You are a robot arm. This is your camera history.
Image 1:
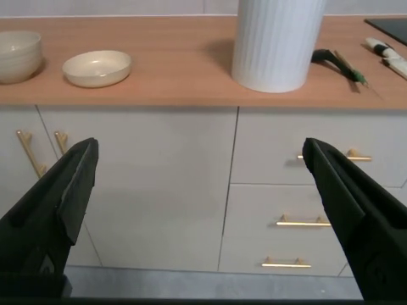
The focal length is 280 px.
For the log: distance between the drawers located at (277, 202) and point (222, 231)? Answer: 174 millimeters
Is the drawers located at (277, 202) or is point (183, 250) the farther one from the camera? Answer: Point (183, 250)
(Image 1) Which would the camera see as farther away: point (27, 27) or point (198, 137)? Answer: Point (27, 27)
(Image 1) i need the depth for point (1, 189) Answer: 642 millimeters
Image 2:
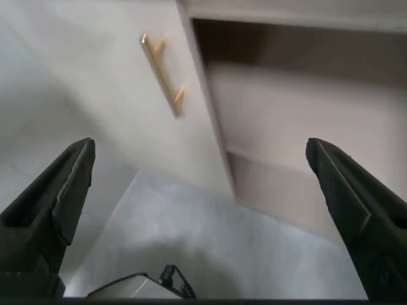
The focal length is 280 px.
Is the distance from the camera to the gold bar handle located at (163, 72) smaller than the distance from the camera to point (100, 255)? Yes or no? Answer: Yes
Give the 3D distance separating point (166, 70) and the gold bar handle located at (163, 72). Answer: 7 millimeters
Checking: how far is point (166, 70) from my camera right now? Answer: 348 millimeters
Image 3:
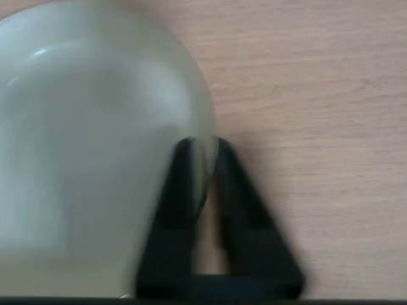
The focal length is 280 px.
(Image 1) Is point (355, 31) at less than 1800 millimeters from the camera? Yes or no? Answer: Yes
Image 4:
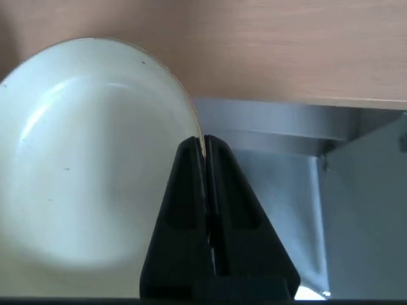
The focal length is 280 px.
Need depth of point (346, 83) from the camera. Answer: 191 millimeters
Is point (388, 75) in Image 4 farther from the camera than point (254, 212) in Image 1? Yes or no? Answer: No
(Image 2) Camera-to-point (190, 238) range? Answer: 917 millimeters
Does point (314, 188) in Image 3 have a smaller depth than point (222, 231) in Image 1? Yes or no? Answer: Yes
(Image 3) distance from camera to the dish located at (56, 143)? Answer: 148 millimeters
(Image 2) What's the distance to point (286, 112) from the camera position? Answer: 607 millimeters
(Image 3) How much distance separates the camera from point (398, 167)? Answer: 144 millimeters
